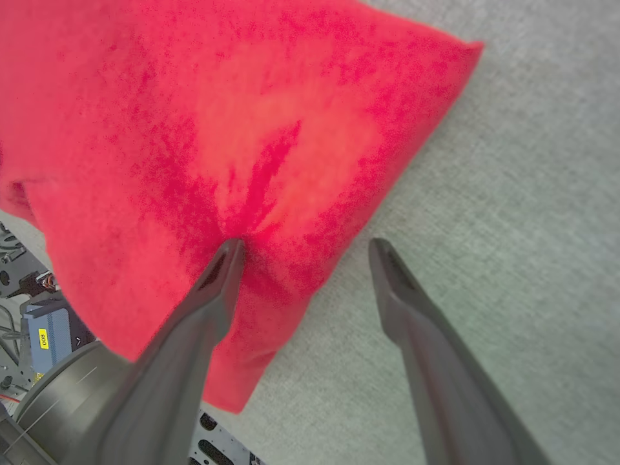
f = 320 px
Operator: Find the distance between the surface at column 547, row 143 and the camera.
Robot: 0.094m
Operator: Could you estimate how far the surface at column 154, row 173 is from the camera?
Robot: 0.125m
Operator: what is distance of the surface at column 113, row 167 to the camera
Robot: 0.127m
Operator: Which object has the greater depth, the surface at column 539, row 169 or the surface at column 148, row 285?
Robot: the surface at column 148, row 285
